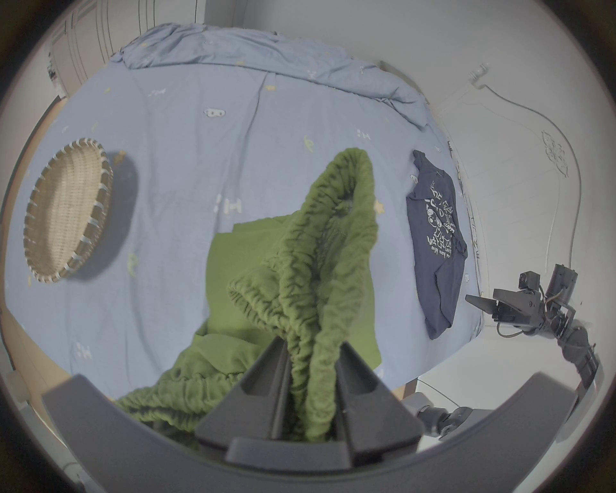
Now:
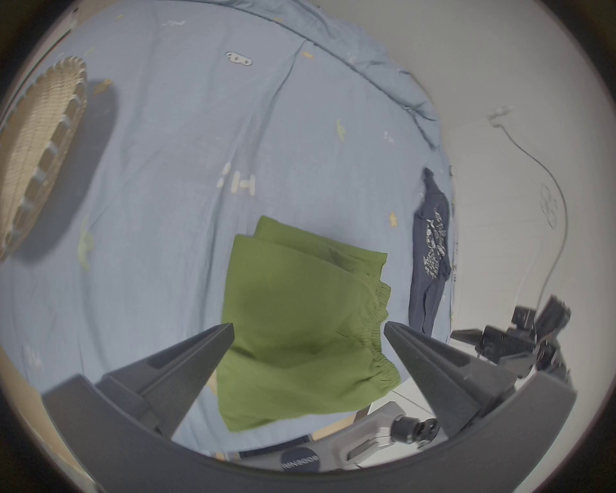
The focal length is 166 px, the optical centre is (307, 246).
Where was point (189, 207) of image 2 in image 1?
[198, 229]
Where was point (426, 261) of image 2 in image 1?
[432, 241]
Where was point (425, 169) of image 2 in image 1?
[414, 152]
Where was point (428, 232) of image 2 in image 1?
[430, 212]
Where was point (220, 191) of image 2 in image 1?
[217, 214]
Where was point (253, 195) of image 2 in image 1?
[240, 212]
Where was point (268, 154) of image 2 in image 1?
[248, 181]
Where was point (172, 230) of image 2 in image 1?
[189, 245]
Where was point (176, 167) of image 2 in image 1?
[186, 204]
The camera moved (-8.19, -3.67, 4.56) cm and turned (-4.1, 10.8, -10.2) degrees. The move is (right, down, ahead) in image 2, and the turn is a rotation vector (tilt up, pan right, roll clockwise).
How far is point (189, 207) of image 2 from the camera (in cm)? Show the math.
Match in image 1: (198, 229)
Lens distortion: too large to triangulate
Estimated depth ≈ 15.4 cm
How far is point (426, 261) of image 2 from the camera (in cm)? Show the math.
Match in image 1: (432, 241)
Lens distortion: too large to triangulate
Estimated depth ≈ 45.6 cm
